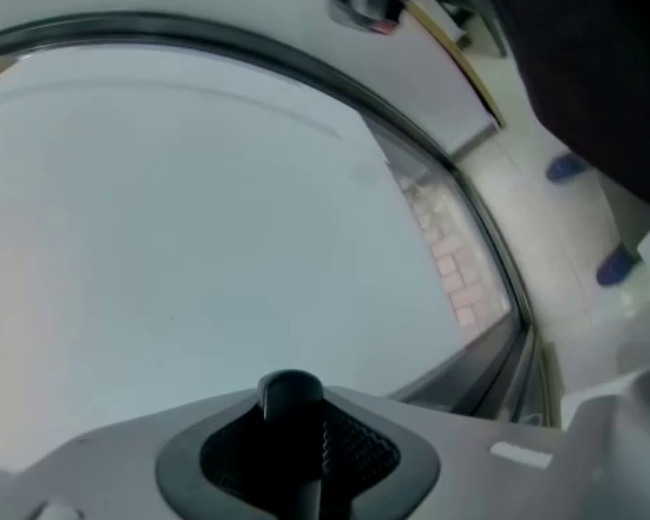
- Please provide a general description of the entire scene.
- A broad, pale surface fills most of the view and is bordered by a dark frame that appears curved through the wide-angle lens. On the right, a light-coloured floor is visible, along with a person's blue shoes and a large dark shape above them. Part of the gripper, including a black upright piece, appears at the bottom.
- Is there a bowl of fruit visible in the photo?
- No, there is not.
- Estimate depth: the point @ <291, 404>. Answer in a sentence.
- The camera sees the point @ <291, 404> at a depth of 3.2 inches.
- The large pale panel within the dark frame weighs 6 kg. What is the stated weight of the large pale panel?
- 6 kg
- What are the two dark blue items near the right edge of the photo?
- Shoes
